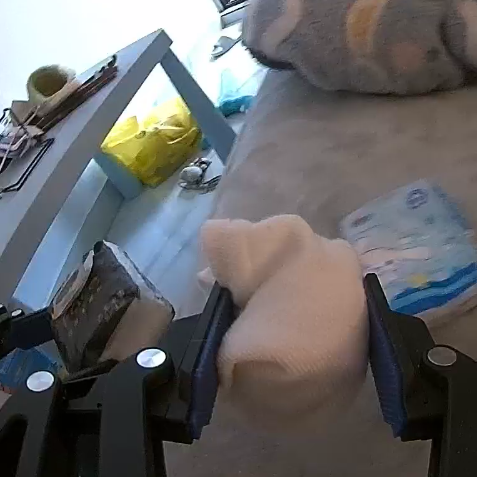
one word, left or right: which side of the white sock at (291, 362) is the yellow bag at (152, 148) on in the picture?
Left
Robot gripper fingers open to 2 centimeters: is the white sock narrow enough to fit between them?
No
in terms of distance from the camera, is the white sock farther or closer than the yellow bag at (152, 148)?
Closer
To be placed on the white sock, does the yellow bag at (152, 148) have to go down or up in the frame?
Down
